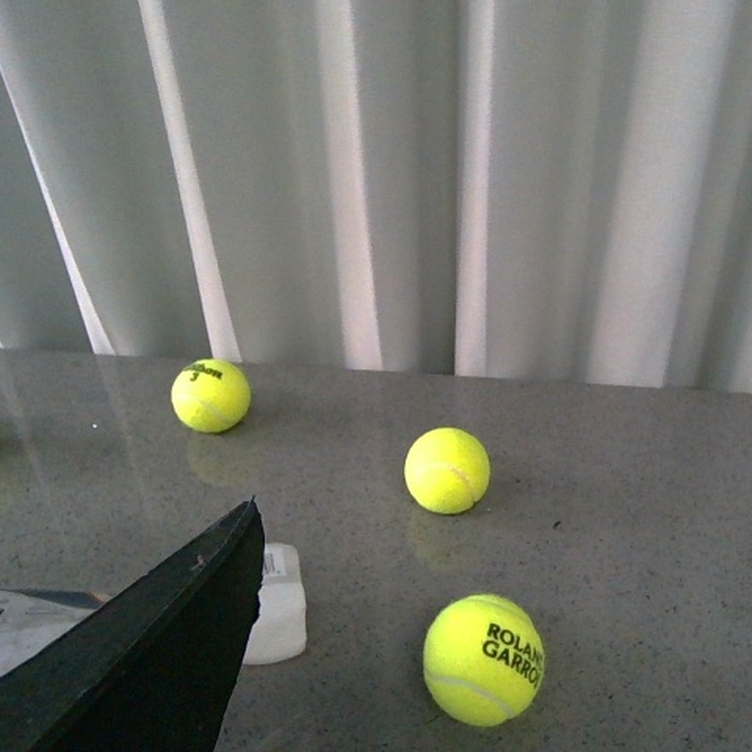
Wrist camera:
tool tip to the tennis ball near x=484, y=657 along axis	5.4 inches
